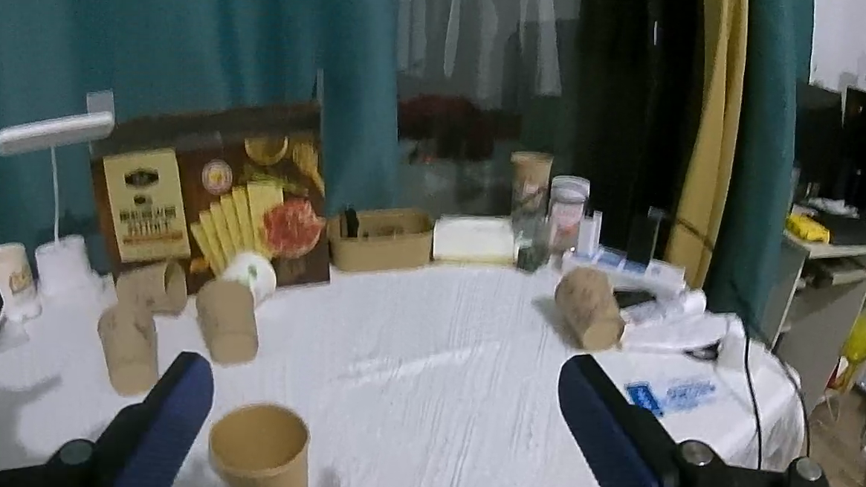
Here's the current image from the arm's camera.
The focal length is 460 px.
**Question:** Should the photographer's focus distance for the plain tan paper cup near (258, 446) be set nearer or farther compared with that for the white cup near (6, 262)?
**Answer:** nearer

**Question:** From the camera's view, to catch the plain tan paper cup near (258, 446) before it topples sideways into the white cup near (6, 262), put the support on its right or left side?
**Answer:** left

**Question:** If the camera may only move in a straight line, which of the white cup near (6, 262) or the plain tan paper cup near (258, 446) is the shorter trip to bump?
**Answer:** the plain tan paper cup

